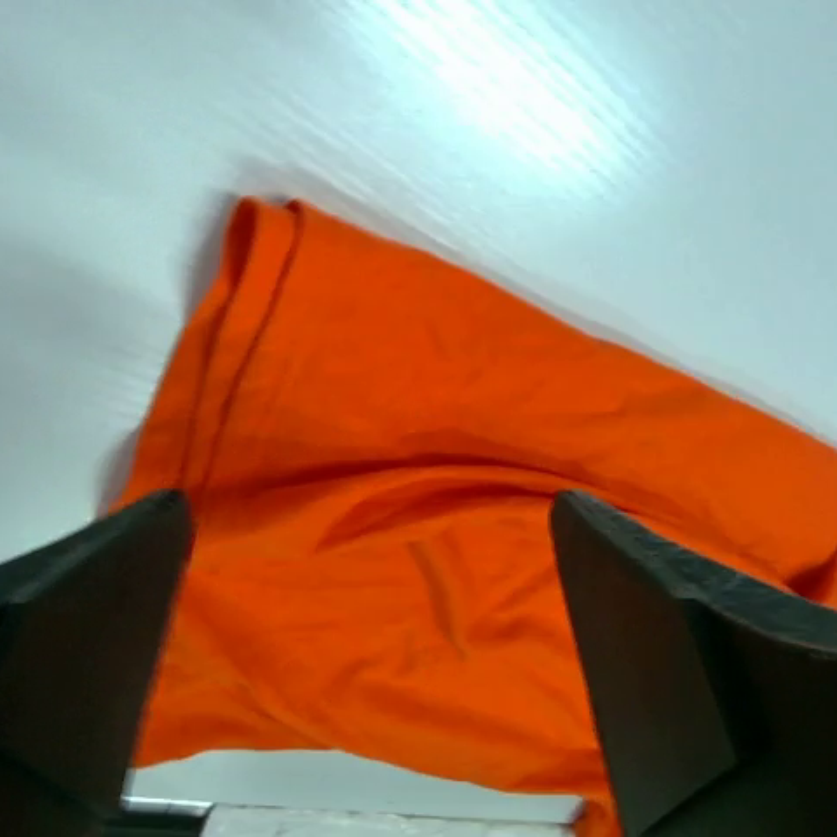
the orange cloth at [527, 438] side relative to gripper (left/right): Right.
the orange cloth at [527, 438] forward separation from fingertips along the gripper's pointing direction: 10.4 centimeters.
